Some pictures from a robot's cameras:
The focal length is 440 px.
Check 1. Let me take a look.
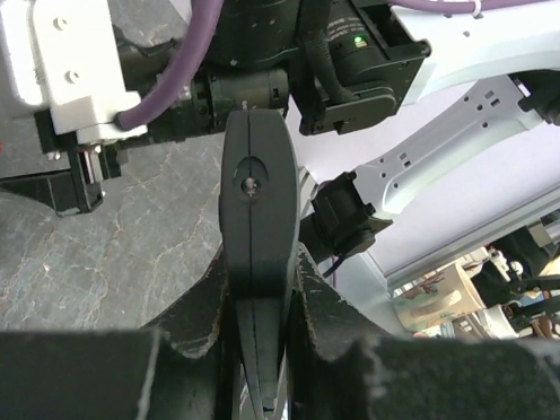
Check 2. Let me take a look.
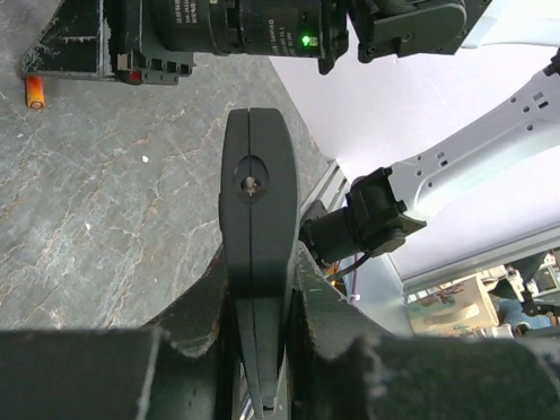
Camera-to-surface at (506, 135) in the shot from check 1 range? 437 millimetres
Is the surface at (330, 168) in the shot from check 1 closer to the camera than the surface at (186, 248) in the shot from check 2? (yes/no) No
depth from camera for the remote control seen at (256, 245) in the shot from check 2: 73 millimetres
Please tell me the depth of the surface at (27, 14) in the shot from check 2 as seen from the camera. 328 millimetres
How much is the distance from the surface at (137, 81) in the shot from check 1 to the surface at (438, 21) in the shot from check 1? 200 millimetres
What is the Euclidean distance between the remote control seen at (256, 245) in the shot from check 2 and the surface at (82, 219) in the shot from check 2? 263 millimetres
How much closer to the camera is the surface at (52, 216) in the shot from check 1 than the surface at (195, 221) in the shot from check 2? 76 millimetres
